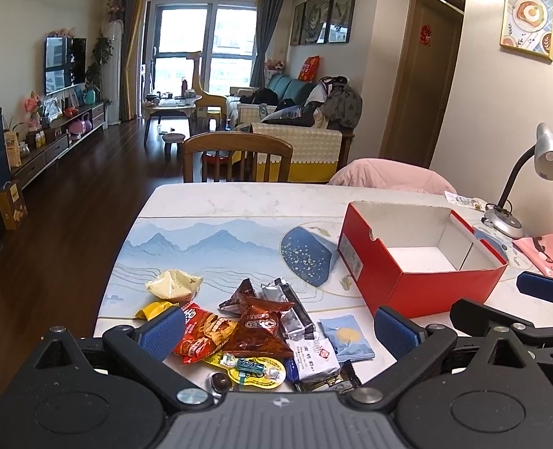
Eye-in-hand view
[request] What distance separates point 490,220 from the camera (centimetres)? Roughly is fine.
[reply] 84 cm
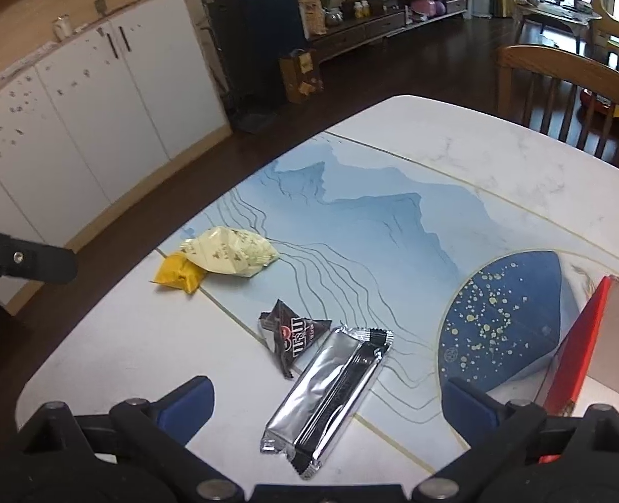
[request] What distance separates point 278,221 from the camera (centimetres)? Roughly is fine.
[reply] 43 cm
